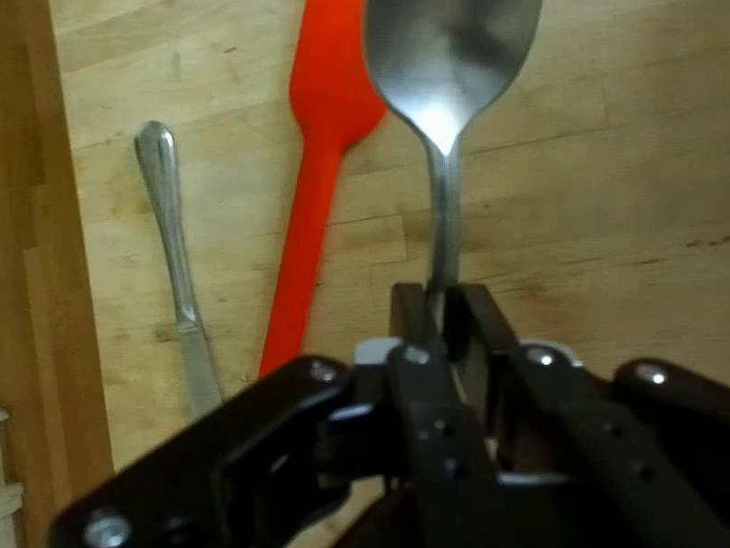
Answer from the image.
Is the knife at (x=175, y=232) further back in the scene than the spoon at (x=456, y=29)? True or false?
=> true
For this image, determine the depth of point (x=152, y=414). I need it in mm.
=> about 393 mm
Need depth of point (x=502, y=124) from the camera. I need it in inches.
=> about 12.4 in
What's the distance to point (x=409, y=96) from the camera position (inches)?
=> about 6.5 in
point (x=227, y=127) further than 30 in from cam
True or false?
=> false
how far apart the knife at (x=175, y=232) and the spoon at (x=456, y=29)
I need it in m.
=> about 0.252 m
